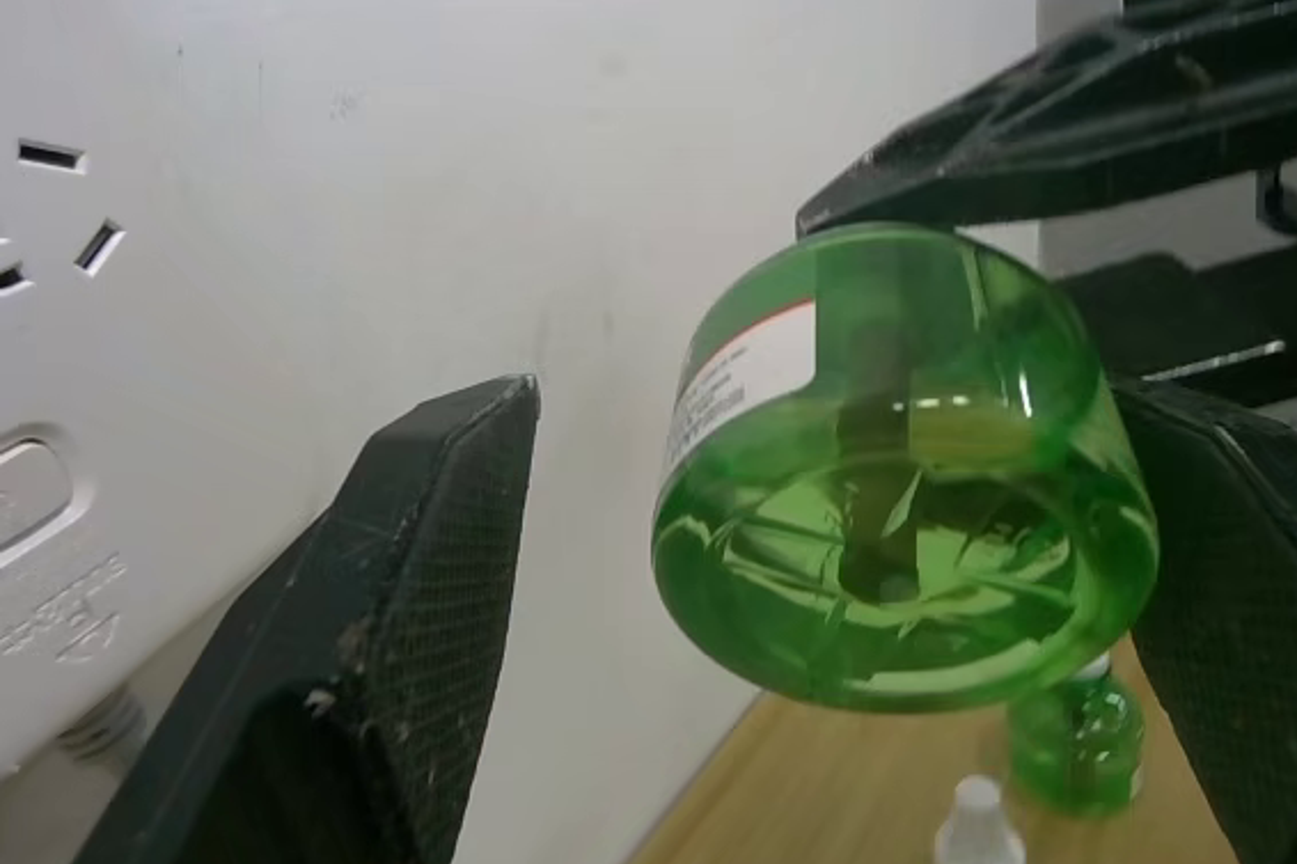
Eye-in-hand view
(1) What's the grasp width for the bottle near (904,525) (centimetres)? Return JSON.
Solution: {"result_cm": 4.2}
